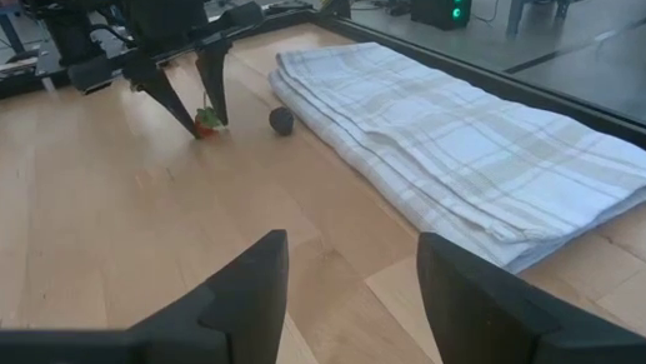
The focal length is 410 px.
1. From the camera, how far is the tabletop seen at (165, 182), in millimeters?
About 348 mm
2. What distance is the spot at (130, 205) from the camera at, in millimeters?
About 323 mm
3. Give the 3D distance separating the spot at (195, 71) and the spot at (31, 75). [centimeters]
About 22.9 cm
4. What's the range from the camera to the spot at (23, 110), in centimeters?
About 51.0 cm
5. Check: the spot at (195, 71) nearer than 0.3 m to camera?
No
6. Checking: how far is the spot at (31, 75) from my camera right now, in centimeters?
About 55.4 cm
